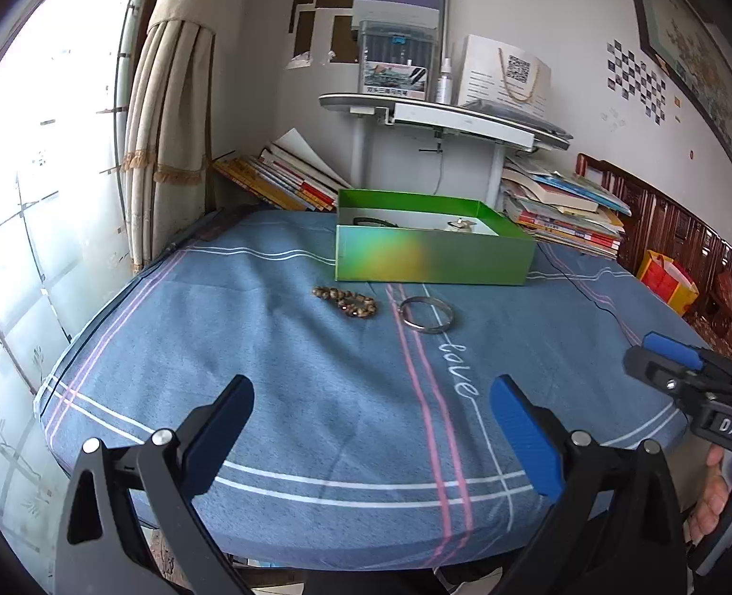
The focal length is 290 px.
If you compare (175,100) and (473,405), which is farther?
(175,100)

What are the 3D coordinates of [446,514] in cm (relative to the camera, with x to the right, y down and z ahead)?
(4.9, 13.3, 13.8)

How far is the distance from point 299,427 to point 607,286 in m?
0.56

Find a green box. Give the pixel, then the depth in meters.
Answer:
(434, 263), 0.358 meters

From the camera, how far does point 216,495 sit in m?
0.13

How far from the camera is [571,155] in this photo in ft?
2.13

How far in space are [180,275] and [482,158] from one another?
0.73 metres

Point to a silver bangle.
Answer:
(427,315)

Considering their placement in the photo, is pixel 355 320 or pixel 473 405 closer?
pixel 473 405

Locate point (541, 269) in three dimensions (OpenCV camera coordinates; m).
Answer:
(0.313, -0.049, 0.452)

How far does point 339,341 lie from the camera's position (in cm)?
27.0

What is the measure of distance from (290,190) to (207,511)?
562 millimetres

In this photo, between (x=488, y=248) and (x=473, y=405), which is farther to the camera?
(x=488, y=248)

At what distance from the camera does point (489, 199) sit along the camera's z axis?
0.67m

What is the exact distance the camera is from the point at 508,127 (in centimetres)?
38.1

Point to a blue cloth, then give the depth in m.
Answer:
[323, 372], 0.235 m

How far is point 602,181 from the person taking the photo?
0.69 metres

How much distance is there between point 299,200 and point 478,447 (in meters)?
0.54

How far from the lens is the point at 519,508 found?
0.14 metres

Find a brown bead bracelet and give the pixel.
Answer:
(345, 301)

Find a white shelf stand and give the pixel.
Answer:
[442,120]

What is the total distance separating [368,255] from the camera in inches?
13.58
